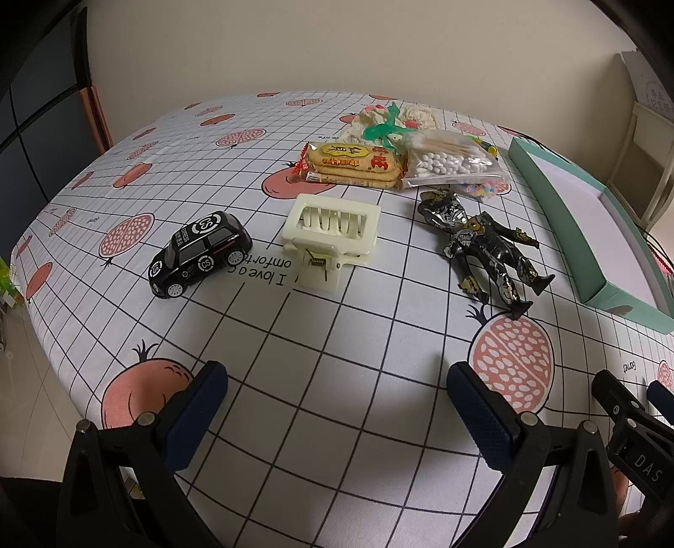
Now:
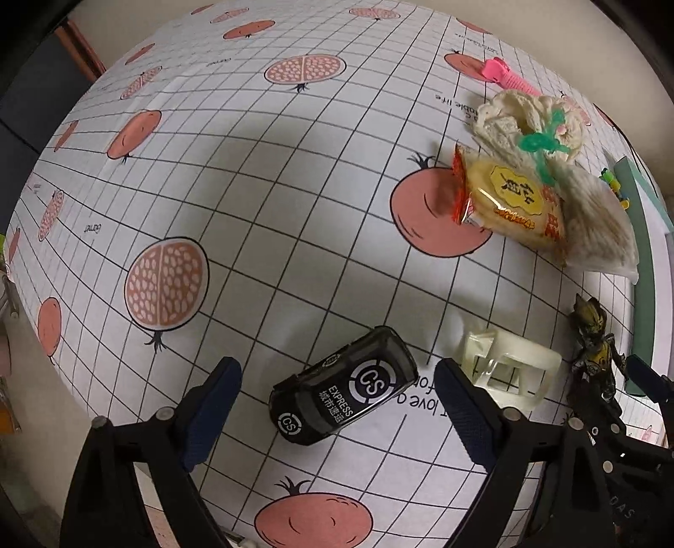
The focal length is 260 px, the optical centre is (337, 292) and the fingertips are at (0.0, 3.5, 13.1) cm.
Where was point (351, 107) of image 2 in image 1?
[259, 150]
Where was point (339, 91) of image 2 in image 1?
[255, 144]
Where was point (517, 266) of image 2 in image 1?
[361, 196]
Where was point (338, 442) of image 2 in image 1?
[189, 305]
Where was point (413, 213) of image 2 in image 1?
[275, 184]
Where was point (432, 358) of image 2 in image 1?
[272, 246]
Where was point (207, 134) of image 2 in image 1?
[175, 171]
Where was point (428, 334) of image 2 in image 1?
[270, 233]
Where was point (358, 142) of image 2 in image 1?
[255, 163]
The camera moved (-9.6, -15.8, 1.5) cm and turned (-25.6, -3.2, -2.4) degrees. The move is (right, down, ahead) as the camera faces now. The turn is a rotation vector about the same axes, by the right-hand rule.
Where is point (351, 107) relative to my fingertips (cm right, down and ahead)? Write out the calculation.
Same point in image 1: (259, 150)
Lens distortion: too large to triangulate
Depth by eye ≈ 18.6 cm
Right of the camera ≈ 1.3 cm
Down from the camera ≈ -16.3 cm
Offset = (right, down, depth) - fingertips = (1.3, -16.3, 18.6) - (0.0, 3.5, 13.1) = (1.3, -19.8, 5.5) cm
Between the fingers? no
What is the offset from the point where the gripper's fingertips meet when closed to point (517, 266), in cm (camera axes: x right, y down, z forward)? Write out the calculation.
Same point in image 1: (361, 196)
Lens distortion: noticeable, but triangulation still works here
Corrected for the turn = (361, 196) rotated by (25.6, 3.2, 2.4) degrees = (395, 24)
Disparity in y = 24 - 266 = -242 px
Pixels from centre = 24 - 292 = -268 px
Depth = (focal length × move down - pixels from centre × move ahead) / disparity = (260 × (-15.8) - (-268) × 1.5) / (-242) = (-4108 - (-402)) / (-242) = -3706 / (-242) = 15.3 cm
Right of the camera ≈ 13.0 cm
Down from the camera ≈ -1.9 cm
Offset = (right, down, depth) - fingertips = (13.0, -1.9, 15.3) - (0.0, 3.5, 13.1) = (13.0, -5.4, 2.2) cm
Between the fingers? no
